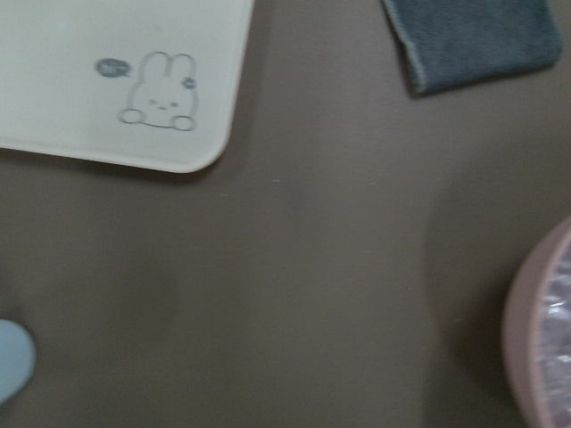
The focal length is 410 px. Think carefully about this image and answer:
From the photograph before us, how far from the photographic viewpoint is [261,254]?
0.31m

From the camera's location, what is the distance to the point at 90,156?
31.5 centimetres

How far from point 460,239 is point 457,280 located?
0.03 meters

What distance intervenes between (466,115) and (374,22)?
107 millimetres

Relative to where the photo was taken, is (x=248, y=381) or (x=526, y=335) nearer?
(x=526, y=335)

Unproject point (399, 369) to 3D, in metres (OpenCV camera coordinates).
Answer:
(0.083, 0.116, 0.304)

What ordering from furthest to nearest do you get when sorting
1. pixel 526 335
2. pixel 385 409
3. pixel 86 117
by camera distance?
pixel 86 117 → pixel 385 409 → pixel 526 335

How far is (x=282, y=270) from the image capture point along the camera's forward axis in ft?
1.03

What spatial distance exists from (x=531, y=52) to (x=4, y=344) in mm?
439

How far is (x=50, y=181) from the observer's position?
32.0cm

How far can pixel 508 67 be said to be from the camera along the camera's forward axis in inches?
12.80

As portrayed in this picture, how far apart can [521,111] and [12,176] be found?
0.41m

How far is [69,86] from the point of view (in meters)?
0.33

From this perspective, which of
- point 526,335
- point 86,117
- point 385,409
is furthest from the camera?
point 86,117

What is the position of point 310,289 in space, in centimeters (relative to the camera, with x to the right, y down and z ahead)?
(1.8, 5.8, 31.1)

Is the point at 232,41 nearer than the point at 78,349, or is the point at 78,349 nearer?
the point at 78,349

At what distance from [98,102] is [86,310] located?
16.2 cm

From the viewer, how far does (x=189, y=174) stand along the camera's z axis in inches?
12.65

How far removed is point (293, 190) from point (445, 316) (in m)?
0.15

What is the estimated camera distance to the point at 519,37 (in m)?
0.33

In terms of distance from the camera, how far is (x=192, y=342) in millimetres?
305

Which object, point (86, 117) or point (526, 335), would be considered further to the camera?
point (86, 117)

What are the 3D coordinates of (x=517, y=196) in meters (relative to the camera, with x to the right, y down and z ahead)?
(0.180, -0.013, 0.322)
